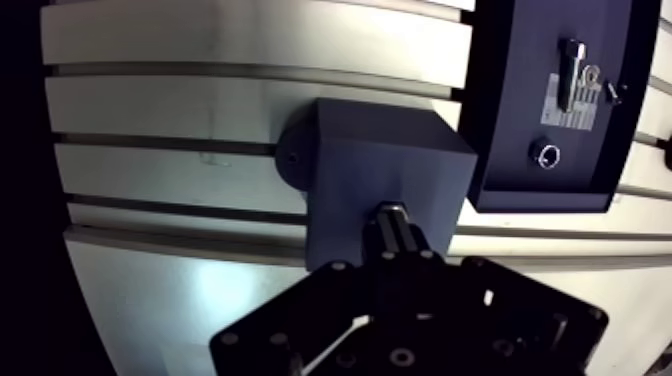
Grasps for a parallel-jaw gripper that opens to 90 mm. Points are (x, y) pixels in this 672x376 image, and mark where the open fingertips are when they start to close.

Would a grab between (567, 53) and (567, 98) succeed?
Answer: No

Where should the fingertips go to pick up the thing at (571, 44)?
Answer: [[550, 73], [584, 78]]

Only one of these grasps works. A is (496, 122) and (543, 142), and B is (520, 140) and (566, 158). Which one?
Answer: B

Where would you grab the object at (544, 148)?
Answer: [[513, 137], [569, 168]]

